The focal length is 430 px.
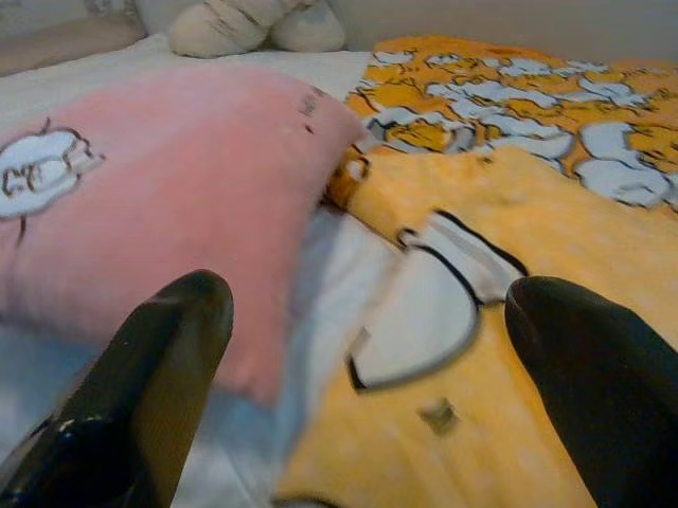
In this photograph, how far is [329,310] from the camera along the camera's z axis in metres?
0.334

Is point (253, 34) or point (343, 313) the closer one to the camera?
point (343, 313)

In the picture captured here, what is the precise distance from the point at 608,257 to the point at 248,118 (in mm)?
284

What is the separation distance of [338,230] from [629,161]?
0.402 meters

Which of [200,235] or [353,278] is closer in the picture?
[200,235]

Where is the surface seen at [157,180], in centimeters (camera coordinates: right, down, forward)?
(-11.3, -4.4, 26.8)

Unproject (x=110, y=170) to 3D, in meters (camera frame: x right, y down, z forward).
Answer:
(-0.143, -0.051, 0.270)

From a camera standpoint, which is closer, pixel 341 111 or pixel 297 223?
pixel 297 223

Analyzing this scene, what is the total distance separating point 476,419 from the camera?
0.249 meters

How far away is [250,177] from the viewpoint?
30.6cm

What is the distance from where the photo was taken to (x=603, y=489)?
7.1 centimetres

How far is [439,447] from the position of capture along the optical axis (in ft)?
0.799

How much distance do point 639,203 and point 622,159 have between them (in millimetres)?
132

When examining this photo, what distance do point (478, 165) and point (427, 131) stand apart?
0.225m

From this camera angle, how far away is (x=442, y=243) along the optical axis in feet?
1.091

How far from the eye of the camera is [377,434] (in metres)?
0.250

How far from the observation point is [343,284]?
1.174 feet

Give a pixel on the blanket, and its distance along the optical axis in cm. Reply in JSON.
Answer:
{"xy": [477, 242], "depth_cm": 32.6}
